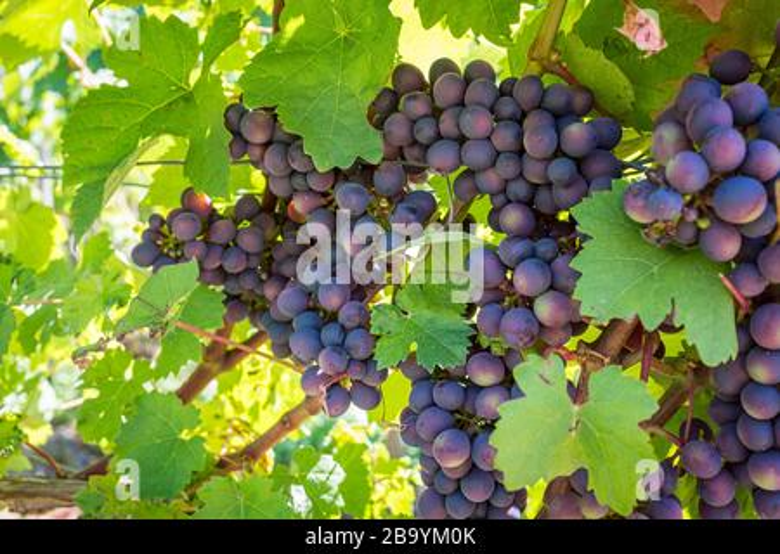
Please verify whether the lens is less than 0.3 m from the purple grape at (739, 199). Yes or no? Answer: no
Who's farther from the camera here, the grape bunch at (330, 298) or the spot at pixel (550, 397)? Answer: the grape bunch at (330, 298)
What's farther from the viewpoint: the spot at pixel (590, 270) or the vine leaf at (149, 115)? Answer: the vine leaf at (149, 115)
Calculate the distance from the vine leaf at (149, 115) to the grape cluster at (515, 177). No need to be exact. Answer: 0.18 m
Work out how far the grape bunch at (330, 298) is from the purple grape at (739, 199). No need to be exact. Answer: 0.18 m
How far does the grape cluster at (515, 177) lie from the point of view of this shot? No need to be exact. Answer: 0.59 m
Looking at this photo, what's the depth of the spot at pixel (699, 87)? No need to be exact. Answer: 0.53 m
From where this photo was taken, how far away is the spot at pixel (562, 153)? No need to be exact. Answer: 0.59 m
